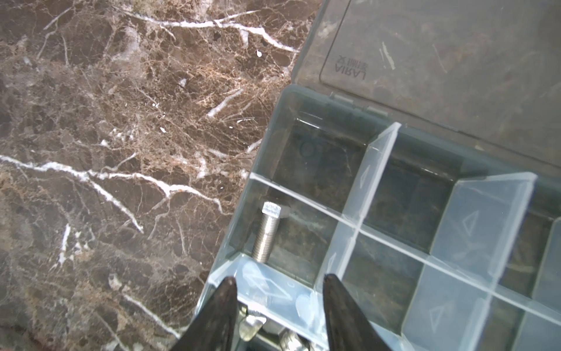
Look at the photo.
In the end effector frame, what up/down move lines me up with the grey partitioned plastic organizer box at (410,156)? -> up 2.7 cm
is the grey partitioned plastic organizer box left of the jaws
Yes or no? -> no
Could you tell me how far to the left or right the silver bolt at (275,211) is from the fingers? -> left 0.2 cm
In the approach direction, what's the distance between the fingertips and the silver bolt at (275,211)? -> ~6.3 cm
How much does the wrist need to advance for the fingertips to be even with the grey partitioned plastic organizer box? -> ~8.7 cm
